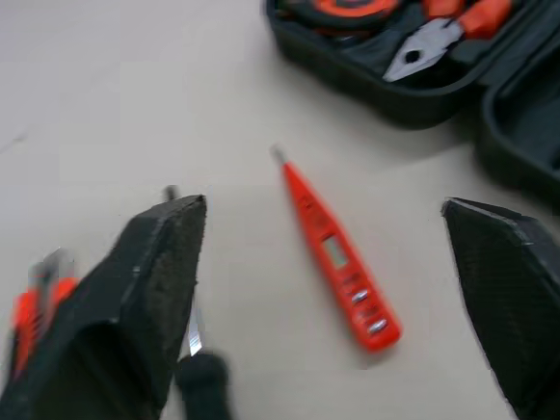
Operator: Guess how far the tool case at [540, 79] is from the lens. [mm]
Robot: Around 210 mm.
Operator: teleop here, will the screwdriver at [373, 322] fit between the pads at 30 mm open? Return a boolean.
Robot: True
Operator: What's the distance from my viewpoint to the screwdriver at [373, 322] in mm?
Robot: Around 168 mm.
